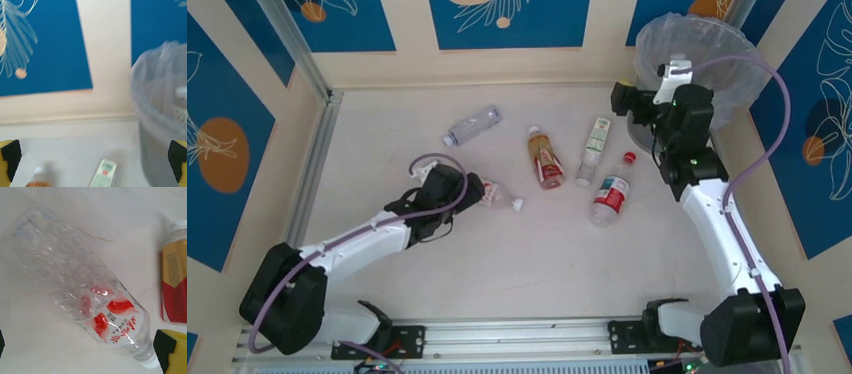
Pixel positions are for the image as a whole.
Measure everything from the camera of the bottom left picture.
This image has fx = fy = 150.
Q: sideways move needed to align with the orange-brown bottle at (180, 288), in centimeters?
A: right: 16.4 centimeters
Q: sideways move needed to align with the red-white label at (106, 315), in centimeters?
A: right: 2.7 centimeters
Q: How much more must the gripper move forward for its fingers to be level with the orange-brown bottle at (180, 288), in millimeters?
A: 143 millimeters
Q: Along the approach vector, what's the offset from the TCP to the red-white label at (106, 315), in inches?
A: 1.8 inches
